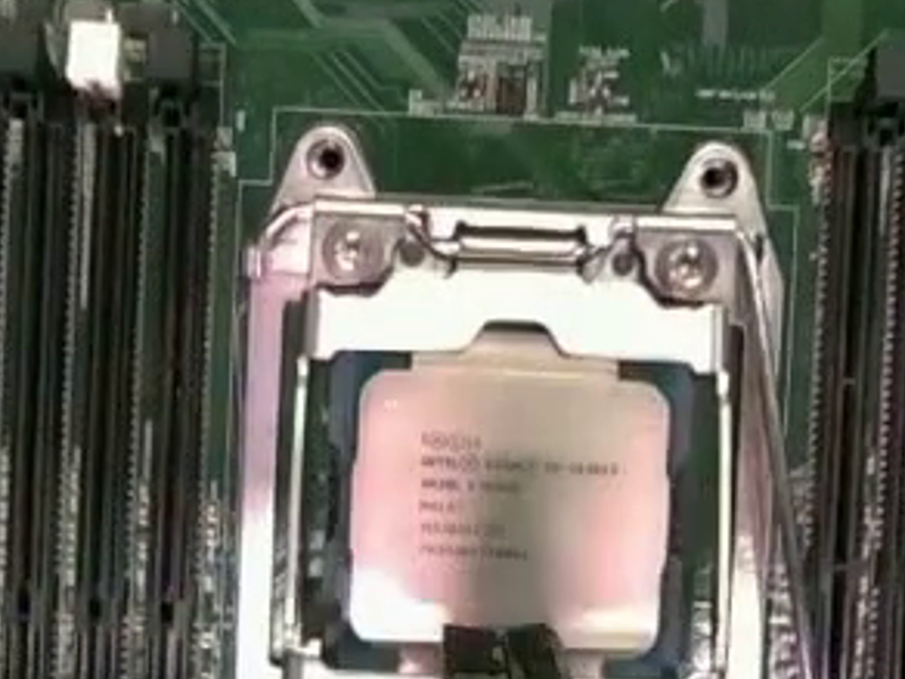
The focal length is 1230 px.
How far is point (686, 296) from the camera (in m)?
0.170
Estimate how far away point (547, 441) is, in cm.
16.8
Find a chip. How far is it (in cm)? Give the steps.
Pixel: (512, 463)
Opposite edges: (351, 489), (667, 502)
Apparent size = sqrt((667 - 351)^2 + (502 - 489)^2) = 316 px
Physical size ≈ 4.3 cm
Depth = focal length * physical size / apparent size = 1230 * 4.3 / 316 = 16.7 cm
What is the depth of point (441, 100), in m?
0.176
